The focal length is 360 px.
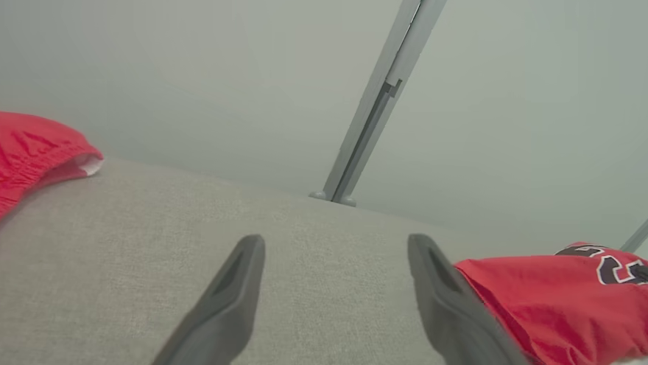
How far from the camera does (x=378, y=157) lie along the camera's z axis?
0.763 meters

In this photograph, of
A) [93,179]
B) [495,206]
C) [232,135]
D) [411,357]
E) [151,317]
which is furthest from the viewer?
[495,206]

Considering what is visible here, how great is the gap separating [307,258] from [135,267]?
0.438ft

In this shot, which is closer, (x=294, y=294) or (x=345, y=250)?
(x=294, y=294)

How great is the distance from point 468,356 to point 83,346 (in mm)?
197

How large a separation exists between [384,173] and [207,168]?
0.361 m

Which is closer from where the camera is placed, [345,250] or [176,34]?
[345,250]

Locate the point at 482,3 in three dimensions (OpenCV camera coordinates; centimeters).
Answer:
(28.0, -31.5, 64.8)

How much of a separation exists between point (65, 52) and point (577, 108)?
98.2cm

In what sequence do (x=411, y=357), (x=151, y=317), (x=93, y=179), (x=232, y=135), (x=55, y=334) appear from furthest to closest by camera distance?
(x=232, y=135), (x=93, y=179), (x=411, y=357), (x=151, y=317), (x=55, y=334)

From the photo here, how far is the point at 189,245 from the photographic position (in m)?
0.277

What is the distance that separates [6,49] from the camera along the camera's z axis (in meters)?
0.537

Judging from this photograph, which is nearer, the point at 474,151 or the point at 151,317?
the point at 151,317

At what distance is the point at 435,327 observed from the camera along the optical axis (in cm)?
7.8

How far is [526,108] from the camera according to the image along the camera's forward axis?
2.527ft

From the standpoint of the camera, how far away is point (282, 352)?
8.50 inches

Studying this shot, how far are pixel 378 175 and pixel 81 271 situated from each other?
2.057 feet

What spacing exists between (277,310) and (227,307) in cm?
18.0

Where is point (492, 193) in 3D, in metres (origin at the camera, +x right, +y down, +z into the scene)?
(0.416, 0.027, 0.871)

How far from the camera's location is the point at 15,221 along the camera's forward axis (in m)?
0.241

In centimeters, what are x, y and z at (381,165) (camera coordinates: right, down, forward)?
(12.3, -3.4, 77.3)

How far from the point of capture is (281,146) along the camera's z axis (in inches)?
27.51

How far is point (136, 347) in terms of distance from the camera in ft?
0.621
